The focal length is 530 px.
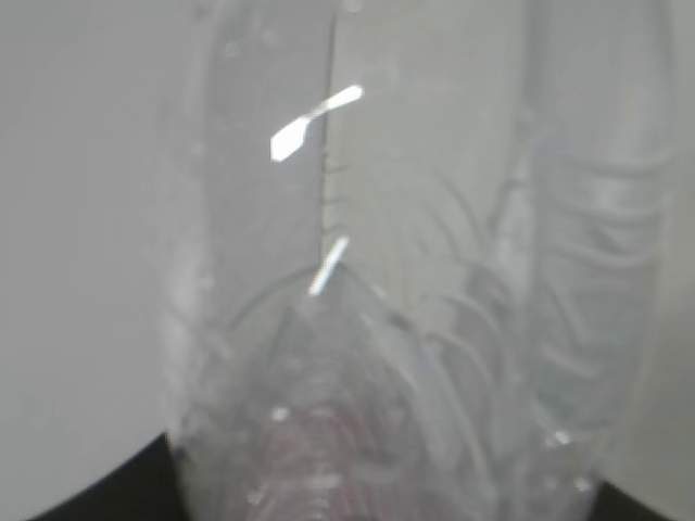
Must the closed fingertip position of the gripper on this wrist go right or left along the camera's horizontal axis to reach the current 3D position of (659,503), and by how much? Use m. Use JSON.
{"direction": "right", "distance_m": 0.138}

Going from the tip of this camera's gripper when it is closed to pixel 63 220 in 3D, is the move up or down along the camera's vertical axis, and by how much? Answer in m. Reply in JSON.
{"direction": "up", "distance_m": 0.045}

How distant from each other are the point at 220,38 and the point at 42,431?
0.254 m

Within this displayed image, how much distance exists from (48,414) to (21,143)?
0.546 ft

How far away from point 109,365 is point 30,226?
0.098 meters

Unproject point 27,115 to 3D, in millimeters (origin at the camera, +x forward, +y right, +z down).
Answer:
(338, -200, -80)

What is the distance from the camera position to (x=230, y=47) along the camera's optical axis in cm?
22.7

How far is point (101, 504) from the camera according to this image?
0.067 metres

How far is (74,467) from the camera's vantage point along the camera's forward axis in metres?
0.319

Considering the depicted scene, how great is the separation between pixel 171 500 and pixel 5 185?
0.333 m

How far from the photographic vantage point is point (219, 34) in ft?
0.746

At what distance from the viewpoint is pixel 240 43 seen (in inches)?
8.91

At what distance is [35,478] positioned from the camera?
1.034ft

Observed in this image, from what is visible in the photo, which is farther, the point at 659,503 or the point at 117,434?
the point at 117,434

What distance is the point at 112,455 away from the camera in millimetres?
320

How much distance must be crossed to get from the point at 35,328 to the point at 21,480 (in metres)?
0.088

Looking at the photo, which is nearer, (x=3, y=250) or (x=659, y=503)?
(x=659, y=503)

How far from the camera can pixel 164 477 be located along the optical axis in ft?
0.241

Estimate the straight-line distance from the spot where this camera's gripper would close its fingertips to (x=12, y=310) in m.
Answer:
0.290

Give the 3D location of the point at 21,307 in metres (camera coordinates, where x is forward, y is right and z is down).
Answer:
(0.326, -0.197, 0.039)

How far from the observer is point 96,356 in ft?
1.063

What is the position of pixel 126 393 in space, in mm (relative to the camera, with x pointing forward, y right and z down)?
(323, -133, 90)

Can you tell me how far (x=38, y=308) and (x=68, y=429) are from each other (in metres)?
0.075

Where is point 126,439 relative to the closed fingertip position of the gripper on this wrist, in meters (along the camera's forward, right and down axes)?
(0.201, -0.134, 0.085)
